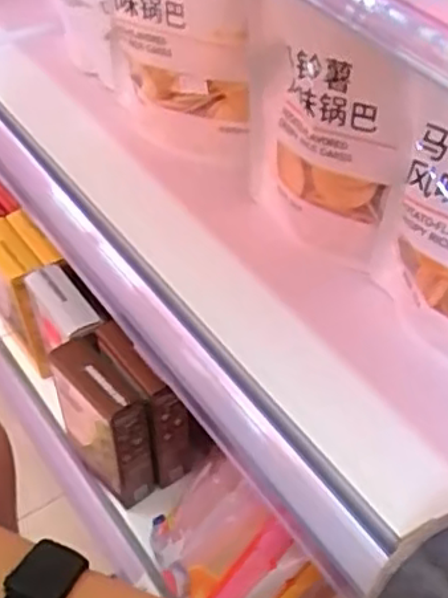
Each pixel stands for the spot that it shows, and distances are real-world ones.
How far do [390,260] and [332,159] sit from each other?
0.071 metres

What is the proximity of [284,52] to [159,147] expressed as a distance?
170 millimetres

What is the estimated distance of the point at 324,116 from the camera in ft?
1.405

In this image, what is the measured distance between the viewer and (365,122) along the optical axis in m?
0.420

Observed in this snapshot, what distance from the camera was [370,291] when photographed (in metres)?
0.476

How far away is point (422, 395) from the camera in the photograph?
1.391 ft

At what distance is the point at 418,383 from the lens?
430mm

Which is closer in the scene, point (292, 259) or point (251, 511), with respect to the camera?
point (292, 259)

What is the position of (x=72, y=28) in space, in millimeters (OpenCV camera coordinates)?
(-127, -228, 655)

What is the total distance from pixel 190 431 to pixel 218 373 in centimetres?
31.5

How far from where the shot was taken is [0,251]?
810 millimetres

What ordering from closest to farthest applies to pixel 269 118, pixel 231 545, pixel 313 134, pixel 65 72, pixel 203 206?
pixel 313 134, pixel 269 118, pixel 203 206, pixel 231 545, pixel 65 72

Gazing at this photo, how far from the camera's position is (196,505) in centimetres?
66.9

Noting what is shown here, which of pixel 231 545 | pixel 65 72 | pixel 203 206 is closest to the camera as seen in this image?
pixel 203 206

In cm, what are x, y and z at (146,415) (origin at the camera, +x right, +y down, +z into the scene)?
(-6.9, 10.4, 66.3)

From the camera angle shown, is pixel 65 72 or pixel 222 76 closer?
pixel 222 76

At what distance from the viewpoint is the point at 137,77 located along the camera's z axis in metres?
0.571

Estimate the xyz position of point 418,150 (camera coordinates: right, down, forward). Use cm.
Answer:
(10.0, -7.7, 37.7)

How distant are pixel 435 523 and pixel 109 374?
393 mm

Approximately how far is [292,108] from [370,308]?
0.441 feet

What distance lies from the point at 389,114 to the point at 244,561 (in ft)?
1.265

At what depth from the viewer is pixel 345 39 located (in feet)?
1.284
